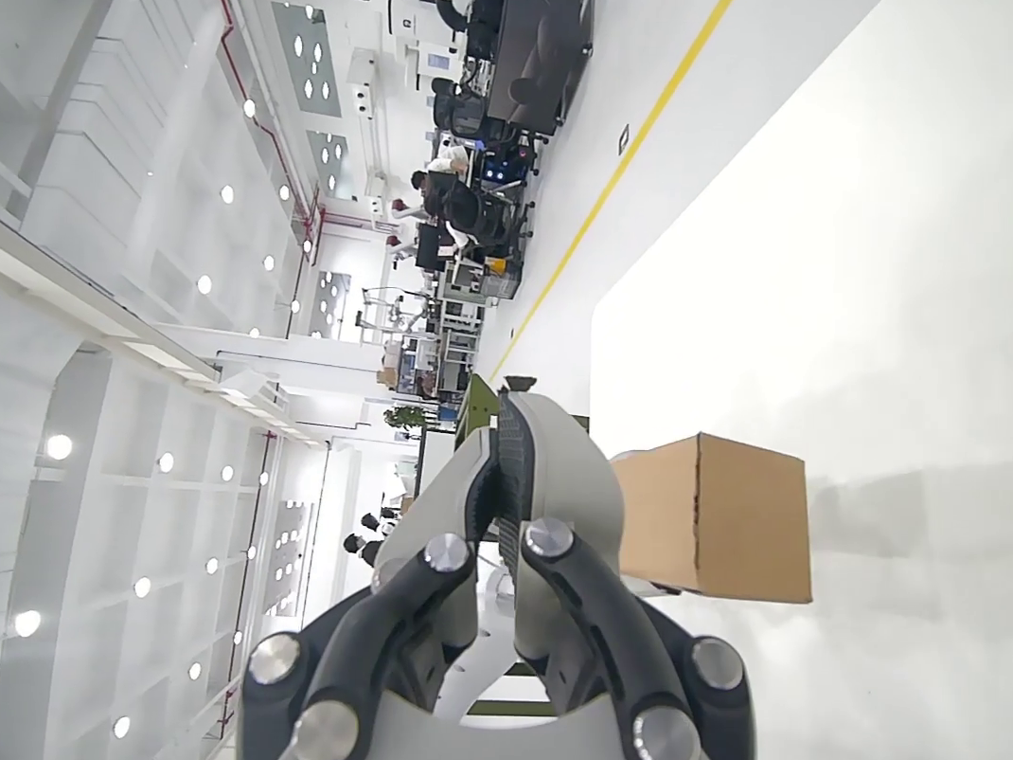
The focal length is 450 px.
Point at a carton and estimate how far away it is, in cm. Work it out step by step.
Location: (728, 522)
Edges: (707, 434), (714, 597)
Apparent size = sqrt((714 - 707)^2 + (597 - 434)^2) = 163 px
True size ≈ 8.2 cm
Depth = focal length * true size / apparent size = 450 * 8.2 / 163 = 22.6 cm
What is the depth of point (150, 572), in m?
4.623
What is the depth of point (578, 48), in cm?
257.1
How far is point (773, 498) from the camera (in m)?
0.243
